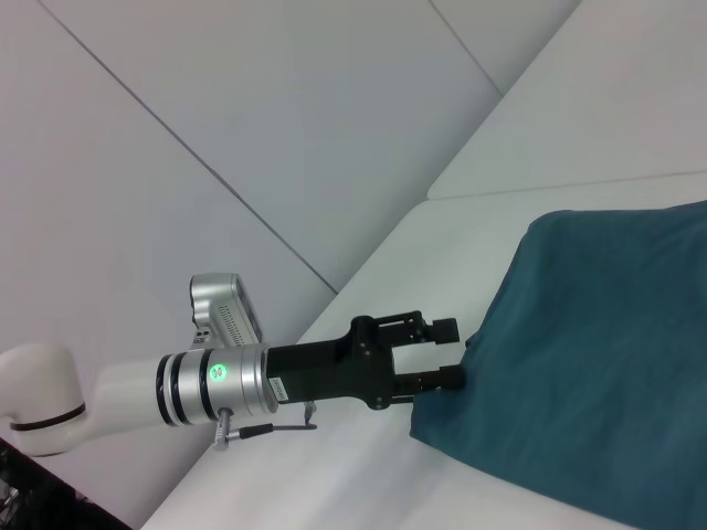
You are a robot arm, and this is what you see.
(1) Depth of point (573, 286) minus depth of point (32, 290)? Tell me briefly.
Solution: Around -11.1 inches, I think.
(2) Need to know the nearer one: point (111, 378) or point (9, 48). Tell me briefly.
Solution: Point (111, 378) is nearer the lens.
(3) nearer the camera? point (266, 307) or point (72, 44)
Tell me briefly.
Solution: point (72, 44)
